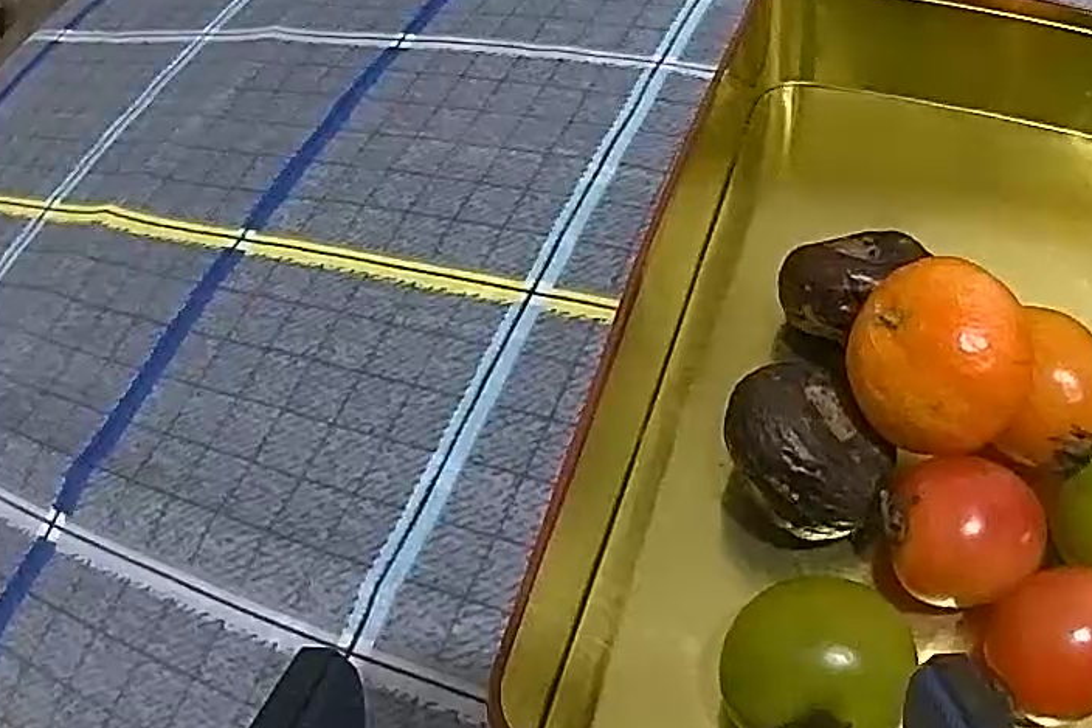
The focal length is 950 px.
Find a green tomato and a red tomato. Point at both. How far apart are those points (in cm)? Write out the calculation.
Green tomato: pixel (819, 662), depth ≈ 16.1 cm
Red tomato: pixel (965, 528), depth ≈ 17.9 cm
Offset across the image ≈ 3.9 cm
Depth offset = 17.9 - 16.1 = 1.8 cm
Straight-line distance = sqrt(offset across the image^2 + depth offset^2) = sqrt(3.9^2 + 1.8^2) = 4.3 cm
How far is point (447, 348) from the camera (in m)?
0.251
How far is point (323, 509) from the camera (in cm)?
22.6
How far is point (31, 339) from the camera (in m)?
0.270
